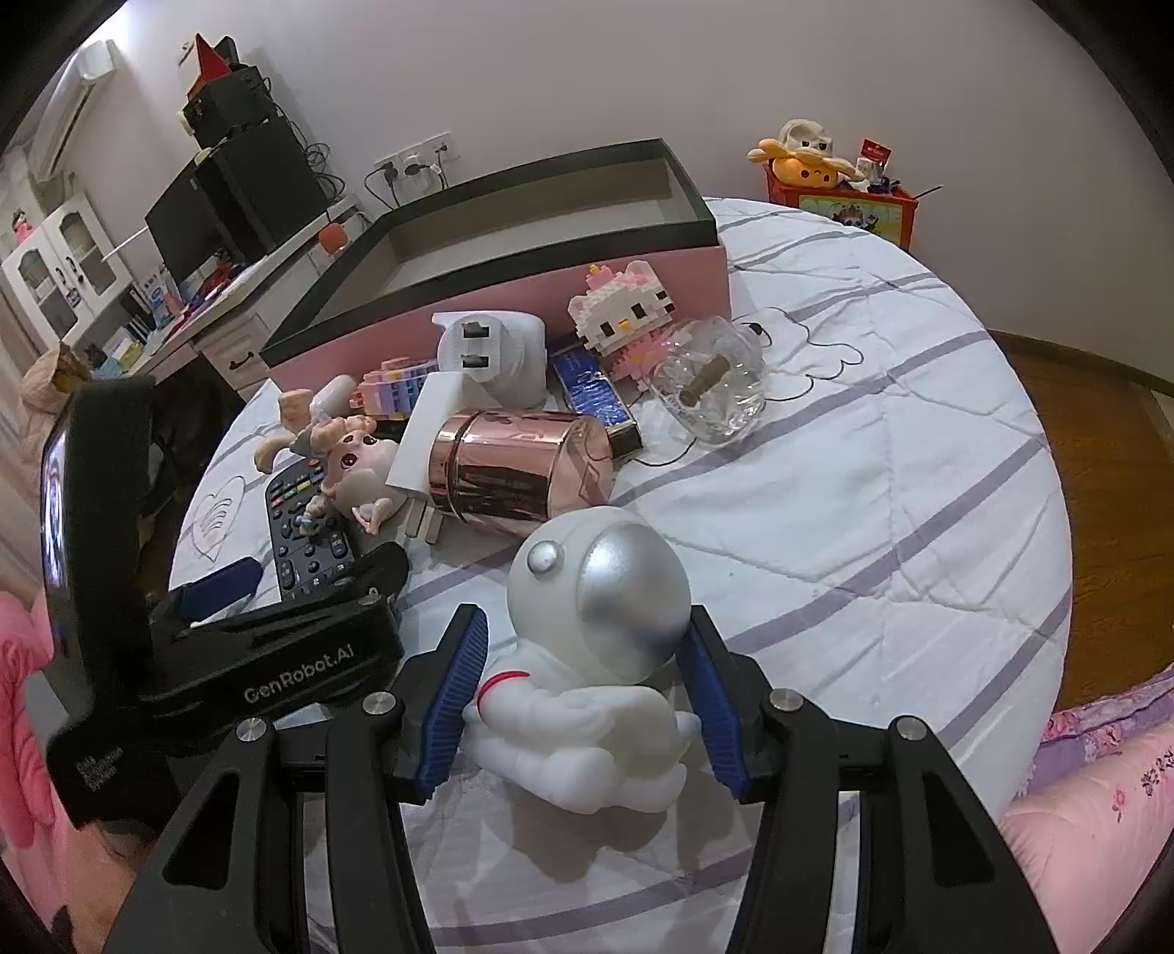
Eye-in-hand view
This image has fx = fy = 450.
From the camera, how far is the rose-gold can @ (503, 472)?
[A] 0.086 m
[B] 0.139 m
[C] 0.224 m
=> [B]
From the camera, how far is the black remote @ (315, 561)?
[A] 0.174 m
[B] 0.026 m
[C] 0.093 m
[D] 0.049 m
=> [A]
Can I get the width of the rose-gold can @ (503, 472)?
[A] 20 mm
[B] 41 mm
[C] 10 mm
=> [B]
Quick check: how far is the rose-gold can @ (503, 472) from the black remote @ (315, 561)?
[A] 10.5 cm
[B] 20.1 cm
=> [A]
